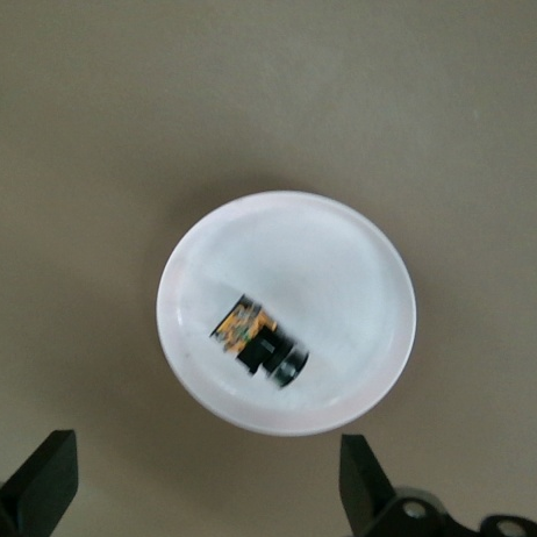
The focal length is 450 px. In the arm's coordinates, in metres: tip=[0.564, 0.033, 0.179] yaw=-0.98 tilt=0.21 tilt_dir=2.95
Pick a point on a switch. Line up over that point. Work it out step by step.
Switch: at (260, 338)
Going straight down, the gripper lands at: (259, 300)
Error right in the picture ≈ 0.003 m
Error up in the picture ≈ -0.020 m
Picture right, in the arm's axes = (cos(yaw), sin(yaw)) = (cos(-0.98), sin(-0.98)) = (0.557, -0.830)
Picture up, in the arm's axes = (-sin(yaw), cos(yaw)) = (0.830, 0.557)
Move = error right * picture right + error up * picture up = 0.003 * (0.557, -0.830) + (-0.020) * (0.830, 0.557) = (-0.015, -0.014) m
Goal = tip + move = (0.564, 0.033) + (-0.015, -0.014) = (0.549, 0.019) m
Distance to move = sqrt((-0.015)^2 + (-0.014)^2) = 0.021 m
Lined up before moving (within 0.02 m)? 0.021 >= 0.02, so no
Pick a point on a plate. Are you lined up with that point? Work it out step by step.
Plate: at (333, 256)
Going straight down, the gripper lands at: (259, 300)
Error right in the picture ≈ 0.052 m
Error up in the picture ≈ 0.034 m
Picture right, in the arm's axes = (cos(yaw), sin(yaw)) = (cos(-0.98), sin(-0.98)) = (0.557, -0.830)
Picture up, in the arm's axes = (-sin(yaw), cos(yaw)) = (0.830, 0.557)
Move = error right * picture right + error up * picture up = 0.052 * (0.557, -0.830) + 0.034 * (0.830, 0.557) = (0.057, -0.024) m
Goal = tip + move = (0.564, 0.033) + (0.057, -0.024) = (0.621, 0.009) m
Distance to move = sqrt(0.057^2 + (-0.024)^2) = 0.062 m
Lined up (within 0.02 m)? 0.062 >= 0.02, so no
